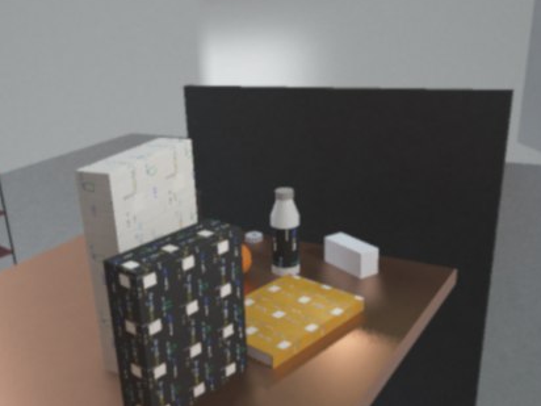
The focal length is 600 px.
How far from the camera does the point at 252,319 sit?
88.2 centimetres

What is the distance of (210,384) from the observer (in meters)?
0.74

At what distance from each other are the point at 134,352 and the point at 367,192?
0.85m

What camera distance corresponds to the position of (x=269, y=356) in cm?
79.8

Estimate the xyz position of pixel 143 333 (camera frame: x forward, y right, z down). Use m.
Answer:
(0.638, -0.138, 0.142)

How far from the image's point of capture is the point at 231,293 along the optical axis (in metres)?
0.74

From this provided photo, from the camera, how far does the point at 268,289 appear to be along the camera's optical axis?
97.6 cm

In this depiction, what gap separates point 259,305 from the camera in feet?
3.03

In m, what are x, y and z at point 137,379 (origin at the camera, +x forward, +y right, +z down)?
(0.672, -0.153, 0.203)

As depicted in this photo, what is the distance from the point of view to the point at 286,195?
1.03m

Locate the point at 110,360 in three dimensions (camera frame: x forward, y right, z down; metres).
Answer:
(0.783, -0.215, 0.213)

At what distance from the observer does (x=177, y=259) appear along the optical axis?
66.0 cm

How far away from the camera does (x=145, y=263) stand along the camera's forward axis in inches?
25.12
